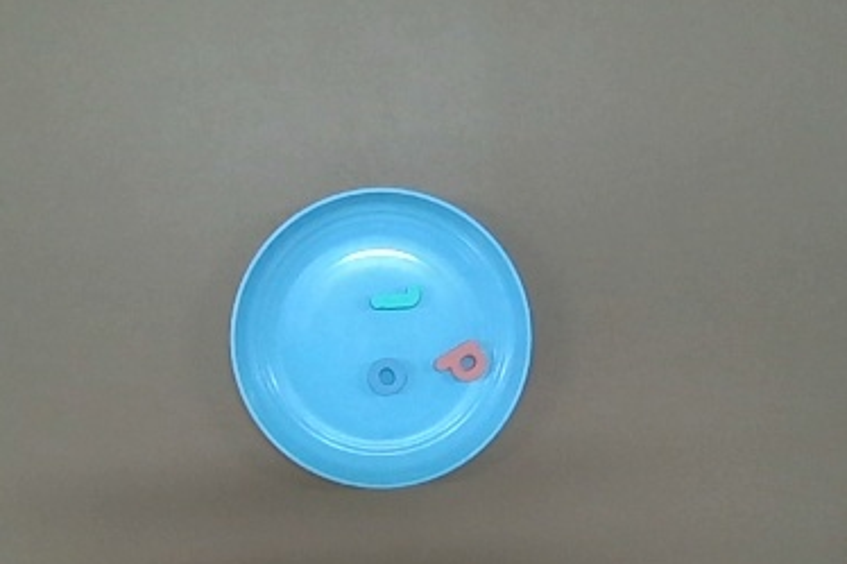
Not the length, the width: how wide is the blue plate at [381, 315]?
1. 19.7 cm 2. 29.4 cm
1. 19.7 cm

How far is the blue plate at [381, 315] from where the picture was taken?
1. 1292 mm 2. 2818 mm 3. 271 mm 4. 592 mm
4. 592 mm

